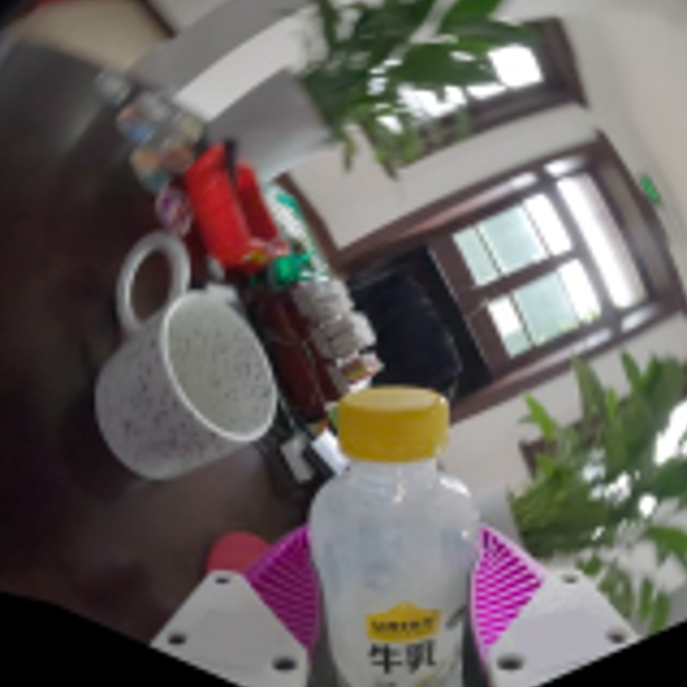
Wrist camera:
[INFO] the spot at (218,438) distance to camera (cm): 17.8
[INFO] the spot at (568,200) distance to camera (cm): 302.4
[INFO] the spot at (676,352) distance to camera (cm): 246.3
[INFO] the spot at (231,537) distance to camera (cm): 23.6
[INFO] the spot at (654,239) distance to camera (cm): 243.9
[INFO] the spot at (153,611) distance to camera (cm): 14.9
